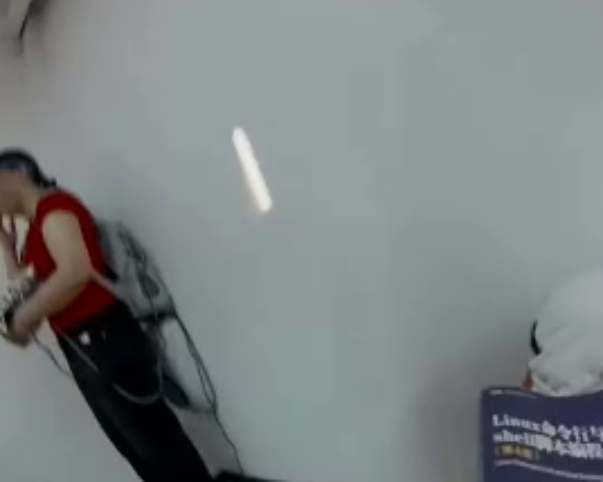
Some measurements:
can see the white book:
no
